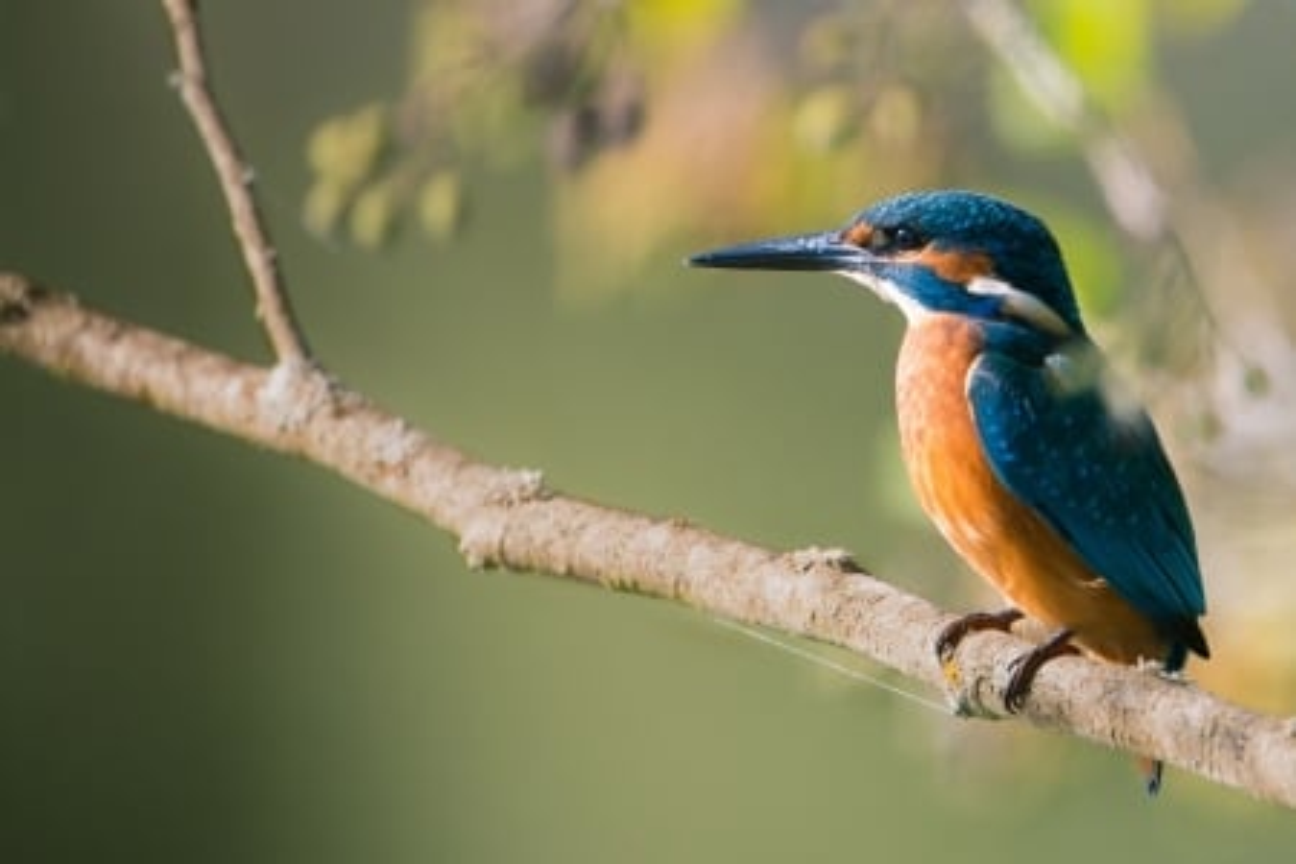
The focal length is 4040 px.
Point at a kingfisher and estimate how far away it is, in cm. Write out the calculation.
Position in the image: (1018, 433)
Endpoints: (885, 203), (1156, 790)
Apparent size = sqrt((1156 - 885)**2 + (790 - 203)**2) = 647 px
Physical size ~ 13.3 cm
Depth = focal length * physical size / apparent size = 4040 * 13.3 / 647 = 83.0 cm
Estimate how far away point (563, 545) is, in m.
0.861
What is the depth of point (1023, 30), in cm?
91.1
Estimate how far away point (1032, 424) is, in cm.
83.0
